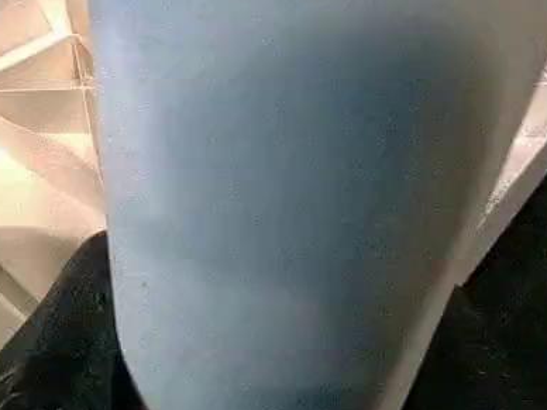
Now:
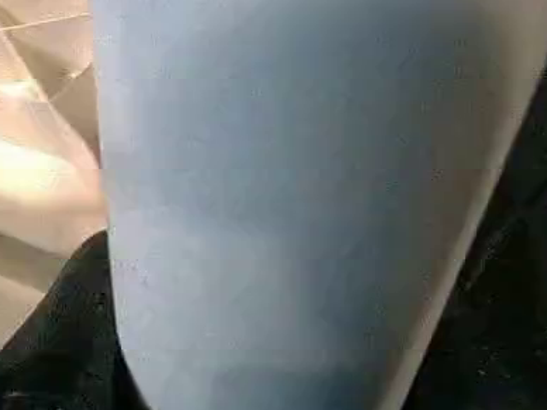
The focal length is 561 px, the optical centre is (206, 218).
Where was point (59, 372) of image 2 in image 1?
on the gripper
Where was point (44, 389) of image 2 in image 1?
on the gripper
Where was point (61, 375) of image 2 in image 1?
on the gripper
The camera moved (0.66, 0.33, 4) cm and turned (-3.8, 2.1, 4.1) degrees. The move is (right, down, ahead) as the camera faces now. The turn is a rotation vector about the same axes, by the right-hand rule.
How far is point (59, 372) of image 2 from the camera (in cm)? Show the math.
Same point in image 1: it moves with the camera, so can't triangulate
Depth by eye: about 6.1 cm
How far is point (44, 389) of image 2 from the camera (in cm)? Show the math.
Same point in image 1: it moves with the camera, so can't triangulate
Depth by eye: about 5.8 cm
